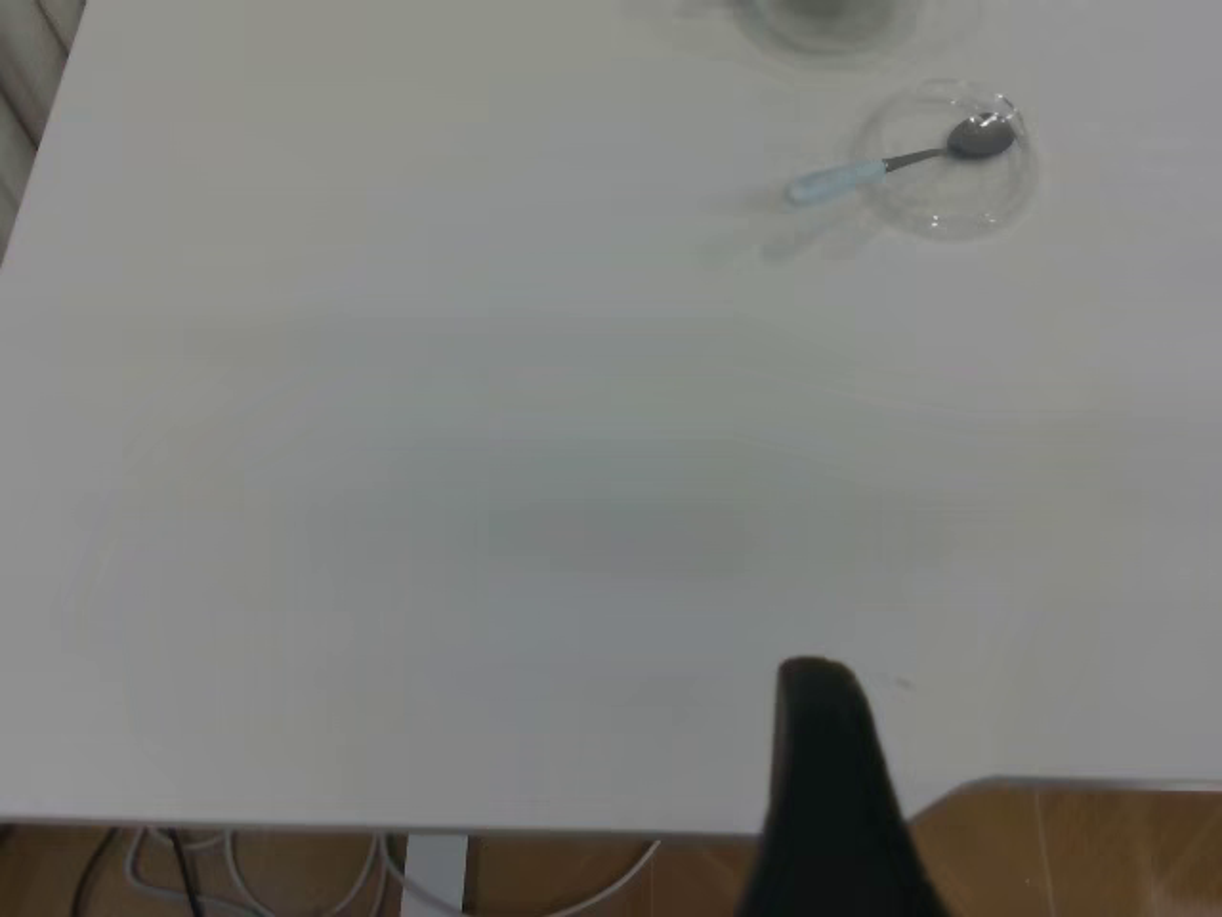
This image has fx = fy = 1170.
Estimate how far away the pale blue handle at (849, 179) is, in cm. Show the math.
Real size ≈ 4.9 cm
Edge pixels: (787, 195), (885, 170)
Size in the image = √((885 - 787)² + (195 - 170)²) = 101 px
Distance = focal length · real size / size in the image = 1170 · 4.9 / 101 = 56.8 cm
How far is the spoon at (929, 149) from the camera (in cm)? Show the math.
Real size ≈ 11.7 cm
Edge pixels: (787, 188), (1012, 128)
Size in the image = √((1012 - 787)² + (188 - 128)²) = 233 px
Distance = focal length · real size / size in the image = 1170 · 11.7 / 233 = 58.8 cm
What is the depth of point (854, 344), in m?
0.54
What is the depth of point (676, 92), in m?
0.60
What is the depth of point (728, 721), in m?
0.46
